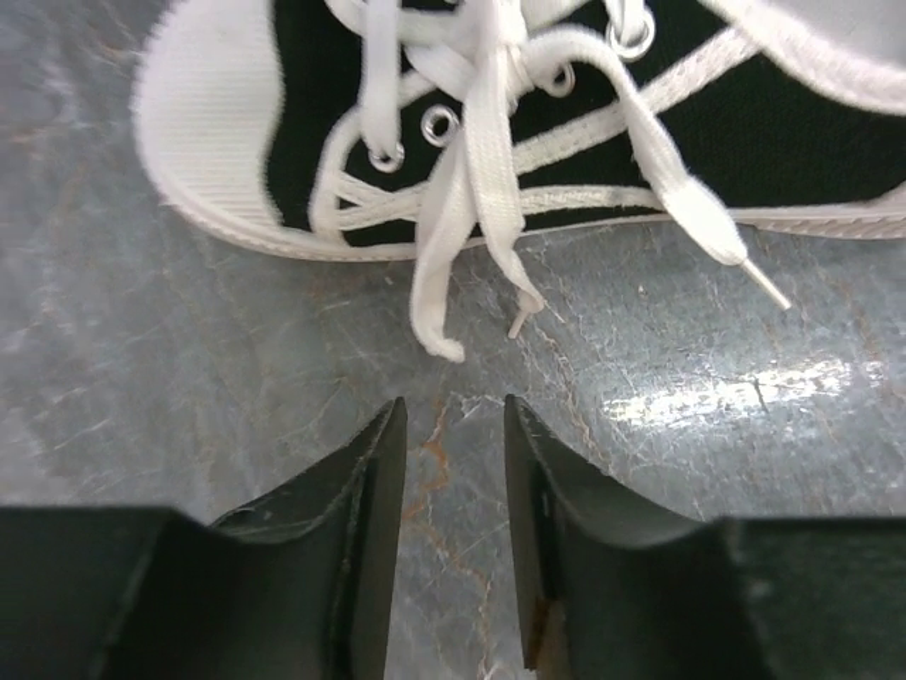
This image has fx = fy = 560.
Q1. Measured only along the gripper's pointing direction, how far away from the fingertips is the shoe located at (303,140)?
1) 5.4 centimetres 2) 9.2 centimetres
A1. 1

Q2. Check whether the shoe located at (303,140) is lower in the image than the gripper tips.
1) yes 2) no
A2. 2

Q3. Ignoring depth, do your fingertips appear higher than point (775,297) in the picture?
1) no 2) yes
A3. 1

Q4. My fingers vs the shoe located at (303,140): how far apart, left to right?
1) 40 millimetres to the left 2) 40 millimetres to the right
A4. 1

